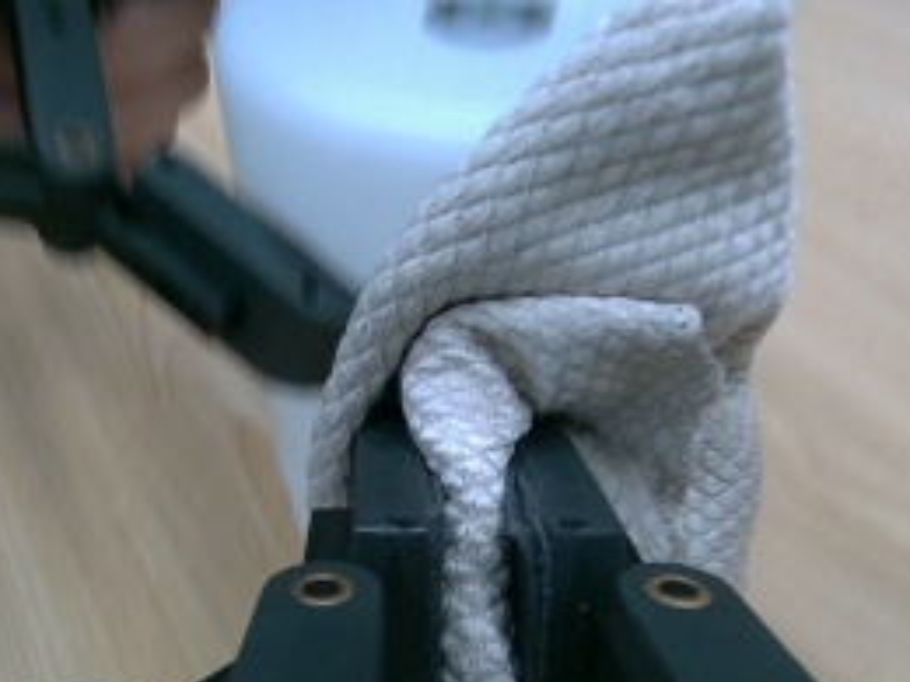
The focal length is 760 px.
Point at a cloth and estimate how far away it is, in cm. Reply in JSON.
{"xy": [593, 264], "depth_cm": 8.3}
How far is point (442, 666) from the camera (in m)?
0.08
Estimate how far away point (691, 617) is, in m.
0.07
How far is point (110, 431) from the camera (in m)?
0.22
